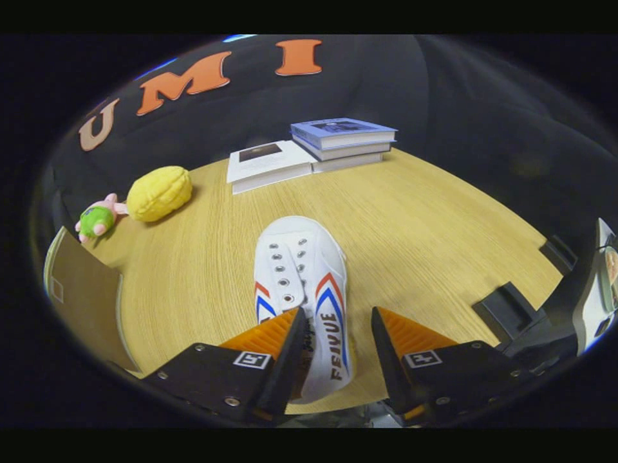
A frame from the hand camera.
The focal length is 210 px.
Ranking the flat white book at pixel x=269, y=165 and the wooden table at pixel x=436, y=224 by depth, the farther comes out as the flat white book.
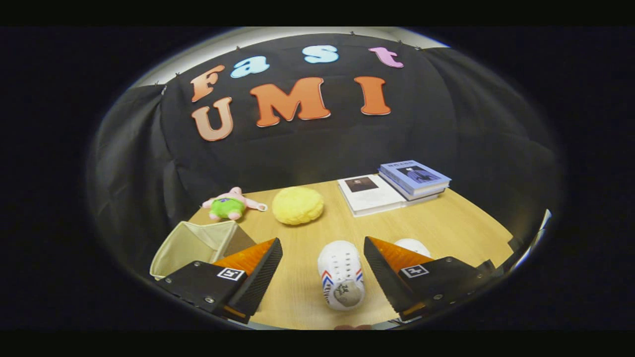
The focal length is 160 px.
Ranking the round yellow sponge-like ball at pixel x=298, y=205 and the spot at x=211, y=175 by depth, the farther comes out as the spot at x=211, y=175.
